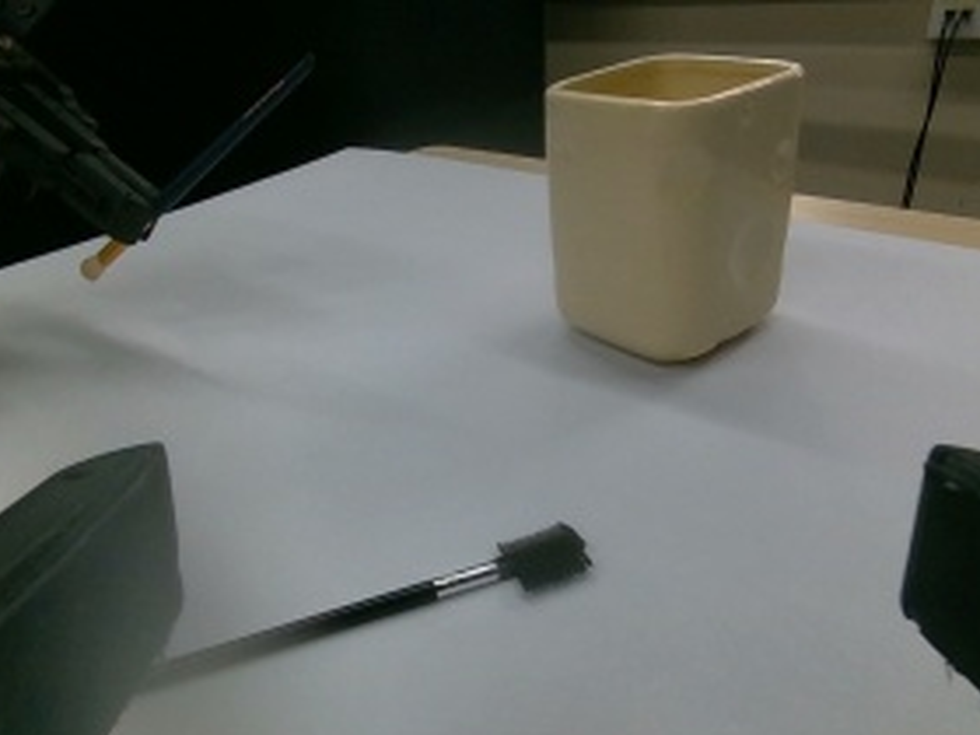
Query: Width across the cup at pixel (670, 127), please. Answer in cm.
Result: 10 cm
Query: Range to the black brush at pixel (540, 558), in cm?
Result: 24 cm
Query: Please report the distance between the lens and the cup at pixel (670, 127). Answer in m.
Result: 0.27 m
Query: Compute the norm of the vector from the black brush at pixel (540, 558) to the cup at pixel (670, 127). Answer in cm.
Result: 16 cm
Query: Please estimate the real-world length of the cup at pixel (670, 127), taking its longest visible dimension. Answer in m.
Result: 0.14 m
